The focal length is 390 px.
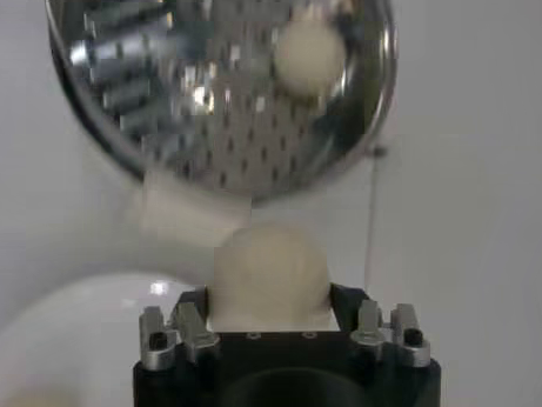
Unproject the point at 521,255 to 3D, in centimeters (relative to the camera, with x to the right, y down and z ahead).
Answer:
(47.4, 9.9, 74.8)

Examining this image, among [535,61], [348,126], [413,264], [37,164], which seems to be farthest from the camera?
[535,61]

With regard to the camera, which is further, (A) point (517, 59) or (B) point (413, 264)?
(A) point (517, 59)

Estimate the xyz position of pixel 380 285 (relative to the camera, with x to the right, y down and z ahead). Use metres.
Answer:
(0.169, 0.127, 0.606)

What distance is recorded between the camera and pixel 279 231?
0.759ft

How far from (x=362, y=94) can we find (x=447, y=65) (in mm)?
431

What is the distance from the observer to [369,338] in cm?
16.0

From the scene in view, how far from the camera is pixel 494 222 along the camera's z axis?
2.378ft

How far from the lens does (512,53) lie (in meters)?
0.779

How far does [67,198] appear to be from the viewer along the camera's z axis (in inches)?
16.98

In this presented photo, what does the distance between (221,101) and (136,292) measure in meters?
0.236

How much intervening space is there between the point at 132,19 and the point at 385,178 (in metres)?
0.439

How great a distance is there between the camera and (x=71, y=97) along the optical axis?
0.298 metres

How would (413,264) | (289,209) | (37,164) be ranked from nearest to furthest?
(37,164) → (289,209) → (413,264)

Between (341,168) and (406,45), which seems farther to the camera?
(406,45)

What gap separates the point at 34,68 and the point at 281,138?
297mm

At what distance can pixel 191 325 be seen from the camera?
0.553ft

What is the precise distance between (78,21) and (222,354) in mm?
299

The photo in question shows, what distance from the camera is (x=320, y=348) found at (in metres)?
0.156

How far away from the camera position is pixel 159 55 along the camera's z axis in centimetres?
34.2

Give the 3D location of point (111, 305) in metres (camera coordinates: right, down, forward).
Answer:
(-0.181, 0.115, 0.429)

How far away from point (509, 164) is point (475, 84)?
0.166 metres

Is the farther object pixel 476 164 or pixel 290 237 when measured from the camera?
pixel 476 164
